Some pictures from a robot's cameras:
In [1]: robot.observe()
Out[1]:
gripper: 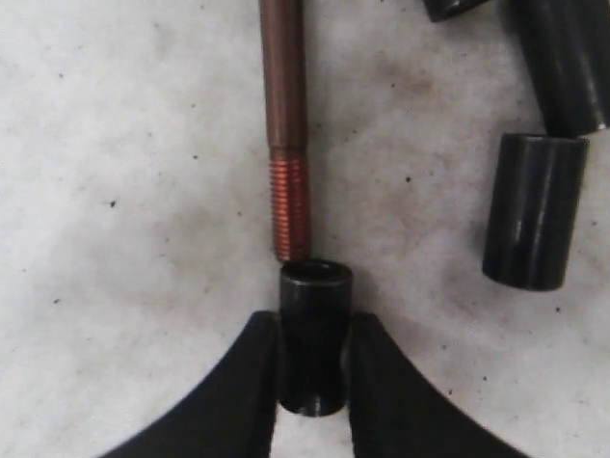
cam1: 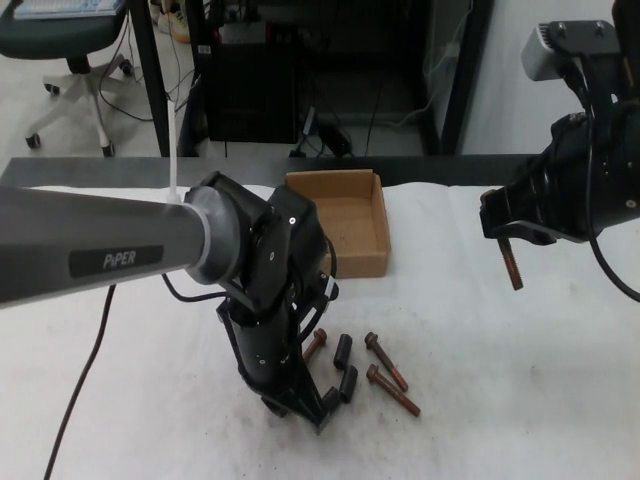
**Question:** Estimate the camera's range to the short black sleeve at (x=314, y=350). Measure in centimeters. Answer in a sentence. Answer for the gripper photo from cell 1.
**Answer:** In camera coordinates, the short black sleeve at (x=314, y=350) has a depth of 10.8 cm.

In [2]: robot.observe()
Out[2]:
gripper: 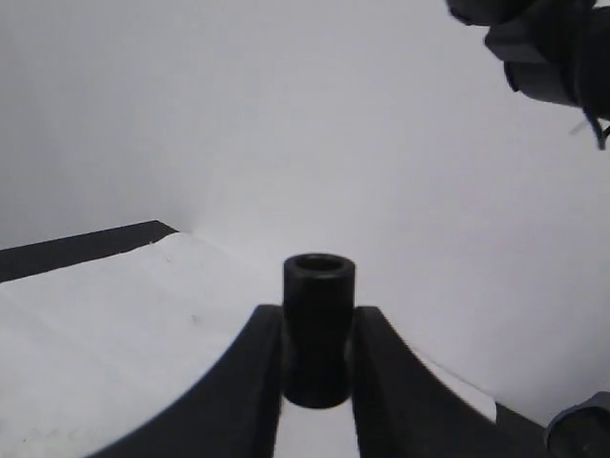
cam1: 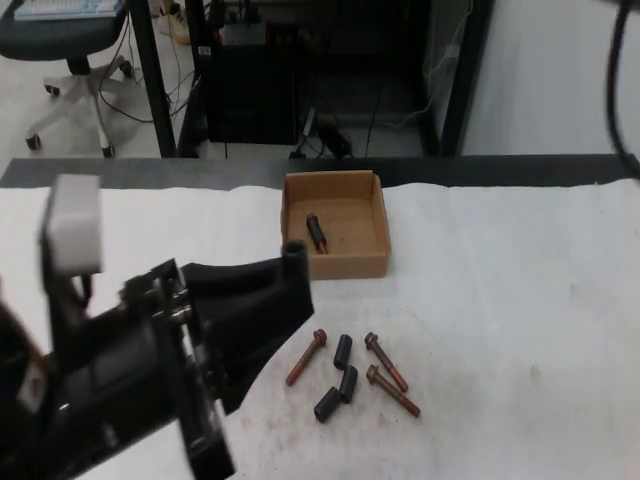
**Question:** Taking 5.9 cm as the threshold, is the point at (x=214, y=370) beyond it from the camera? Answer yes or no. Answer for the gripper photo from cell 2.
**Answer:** Yes.

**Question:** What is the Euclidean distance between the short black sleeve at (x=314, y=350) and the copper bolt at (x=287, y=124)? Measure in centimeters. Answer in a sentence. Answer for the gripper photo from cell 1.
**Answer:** Going straight from the short black sleeve at (x=314, y=350) to the copper bolt at (x=287, y=124) covers 5.1 cm.

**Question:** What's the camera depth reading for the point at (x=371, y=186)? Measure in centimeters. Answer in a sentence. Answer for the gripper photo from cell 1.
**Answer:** The camera sees the point at (x=371, y=186) at a depth of 11.8 cm.

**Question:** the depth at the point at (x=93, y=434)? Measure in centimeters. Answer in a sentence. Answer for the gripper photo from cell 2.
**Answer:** The range from the camera to the point at (x=93, y=434) is 42.7 cm.

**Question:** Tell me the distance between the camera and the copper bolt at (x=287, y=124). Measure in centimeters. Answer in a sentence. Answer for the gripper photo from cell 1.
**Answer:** Measured from the camera, the copper bolt at (x=287, y=124) is 10.6 cm away.

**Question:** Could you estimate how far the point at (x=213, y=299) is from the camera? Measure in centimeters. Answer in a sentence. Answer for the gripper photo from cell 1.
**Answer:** The distance from the camera to the point at (x=213, y=299) comes out to 12.8 cm.

